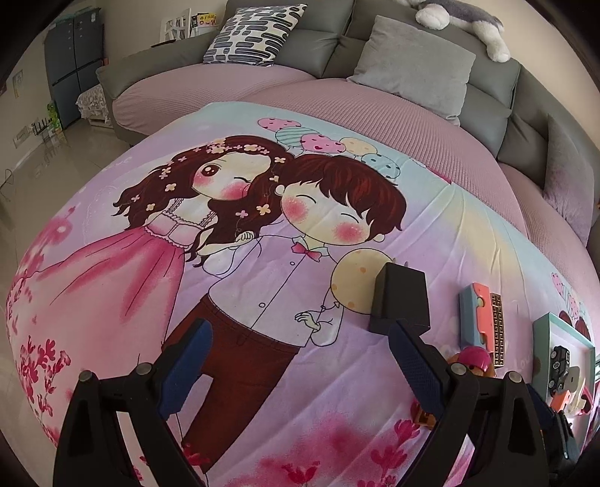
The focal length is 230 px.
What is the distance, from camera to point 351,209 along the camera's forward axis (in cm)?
22.5

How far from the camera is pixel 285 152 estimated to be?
0.865 feet

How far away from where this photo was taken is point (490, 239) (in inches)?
9.44

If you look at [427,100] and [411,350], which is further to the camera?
[427,100]

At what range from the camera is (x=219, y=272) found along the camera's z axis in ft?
0.58

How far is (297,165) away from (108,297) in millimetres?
238

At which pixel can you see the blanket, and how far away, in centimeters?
(262, 299), 16.9 centimeters

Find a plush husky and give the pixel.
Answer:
[457,18]

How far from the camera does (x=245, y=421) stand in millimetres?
118

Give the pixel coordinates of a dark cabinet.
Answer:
(71, 86)

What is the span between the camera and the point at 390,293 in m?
0.16

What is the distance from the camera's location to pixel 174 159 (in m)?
0.24

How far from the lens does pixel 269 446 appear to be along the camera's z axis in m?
0.11

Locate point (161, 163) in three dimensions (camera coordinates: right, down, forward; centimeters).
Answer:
(-17.4, -12.0, 23.5)

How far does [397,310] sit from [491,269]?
0.18 metres

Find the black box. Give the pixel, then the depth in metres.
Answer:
(401, 299), 0.153 metres

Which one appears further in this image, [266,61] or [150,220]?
[266,61]

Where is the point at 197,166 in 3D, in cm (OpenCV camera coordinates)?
(-11.9, -10.8, 23.5)

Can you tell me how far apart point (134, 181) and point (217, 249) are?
0.16m

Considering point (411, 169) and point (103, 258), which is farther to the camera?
point (411, 169)

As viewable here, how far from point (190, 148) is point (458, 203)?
37.9 cm
